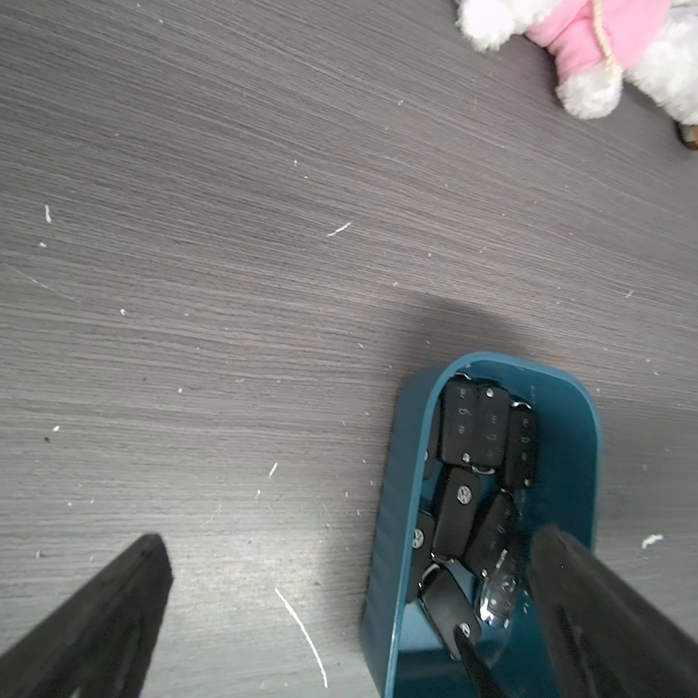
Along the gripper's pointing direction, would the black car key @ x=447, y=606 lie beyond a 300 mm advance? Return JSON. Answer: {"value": false}
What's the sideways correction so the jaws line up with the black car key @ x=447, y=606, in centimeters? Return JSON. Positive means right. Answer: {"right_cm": 7.5}
